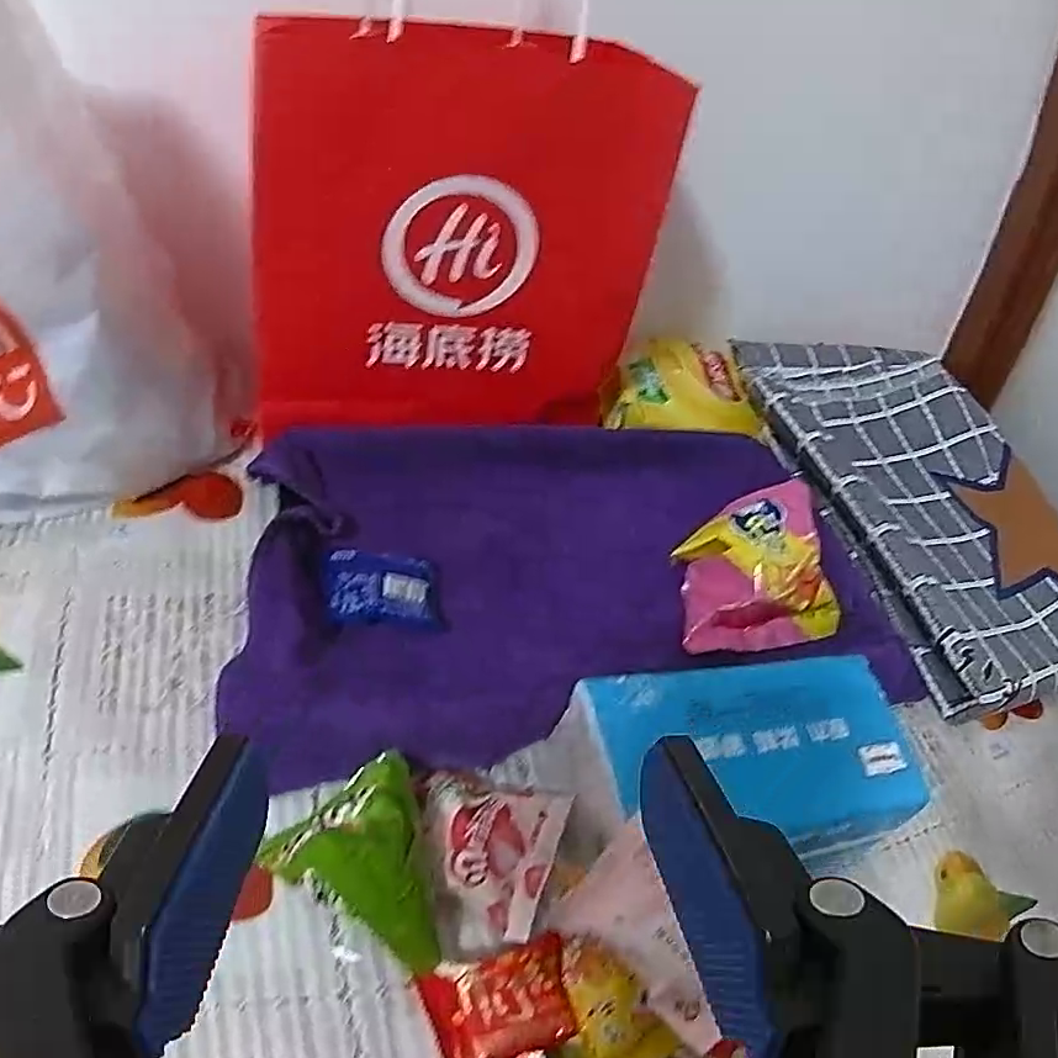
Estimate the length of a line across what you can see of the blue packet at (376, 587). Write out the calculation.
Actual size ≈ 5.7 cm
Endpoints: (323, 586), (434, 590)
Size in pixels = √((434 - 323)² + (590 - 586)²) = 111 px
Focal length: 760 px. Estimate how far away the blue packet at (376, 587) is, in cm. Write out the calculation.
Distance = focal length × actual size / size in pixels = 760 × 5.7 / 111 = 39.0 cm
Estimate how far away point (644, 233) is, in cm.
39.2
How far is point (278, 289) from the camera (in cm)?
38.8
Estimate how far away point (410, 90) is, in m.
0.318
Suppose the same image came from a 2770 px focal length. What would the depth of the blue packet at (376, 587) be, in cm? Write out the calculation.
Distance = focal length × actual size / size in pixels = 2770 × 5.7 / 111 = 142.2 cm
